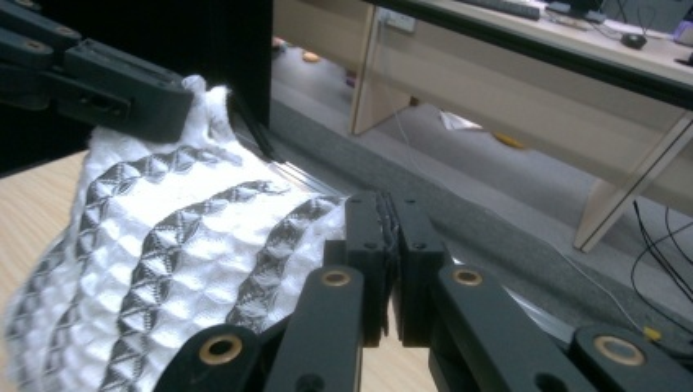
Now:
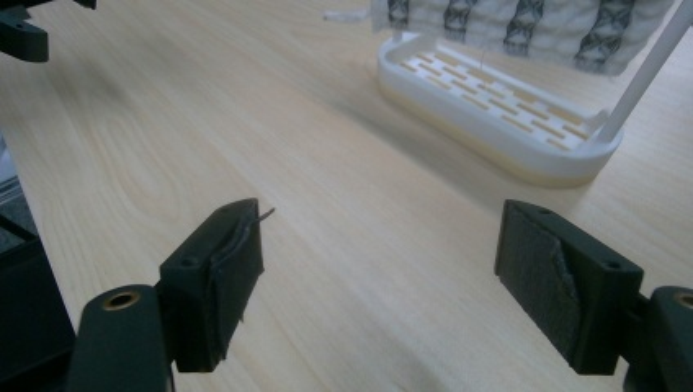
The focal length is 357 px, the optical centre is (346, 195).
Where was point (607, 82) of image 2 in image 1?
out of view
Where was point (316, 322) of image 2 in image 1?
out of view
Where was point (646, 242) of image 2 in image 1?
out of view
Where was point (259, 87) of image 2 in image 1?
out of view
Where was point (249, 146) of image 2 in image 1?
out of view
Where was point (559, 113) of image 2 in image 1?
out of view
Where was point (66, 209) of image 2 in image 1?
out of view
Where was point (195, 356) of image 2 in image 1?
on the gripper
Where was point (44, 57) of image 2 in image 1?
out of view
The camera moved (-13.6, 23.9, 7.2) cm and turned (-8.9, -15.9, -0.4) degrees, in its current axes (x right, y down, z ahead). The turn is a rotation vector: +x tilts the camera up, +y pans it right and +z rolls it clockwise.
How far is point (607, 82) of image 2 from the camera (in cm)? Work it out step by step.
In image 1: out of view, so can't triangulate
Depth ~ 26.3 cm
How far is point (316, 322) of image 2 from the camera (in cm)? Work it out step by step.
In image 1: out of view, so can't triangulate
Depth ~ 16.1 cm
